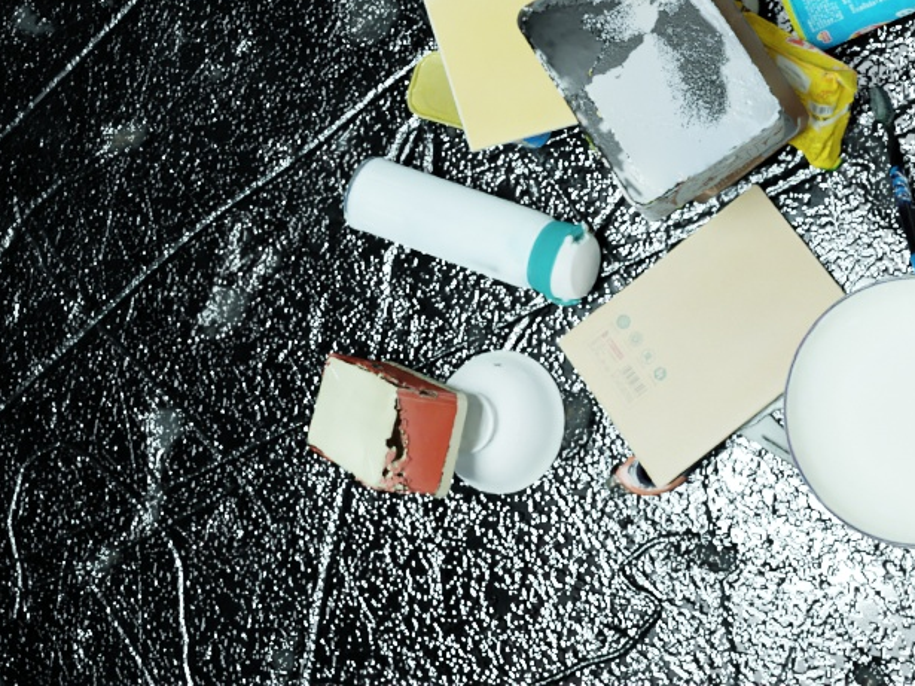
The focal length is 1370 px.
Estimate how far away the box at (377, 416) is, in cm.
110.3
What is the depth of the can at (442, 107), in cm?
115.6
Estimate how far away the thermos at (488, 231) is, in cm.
115.2
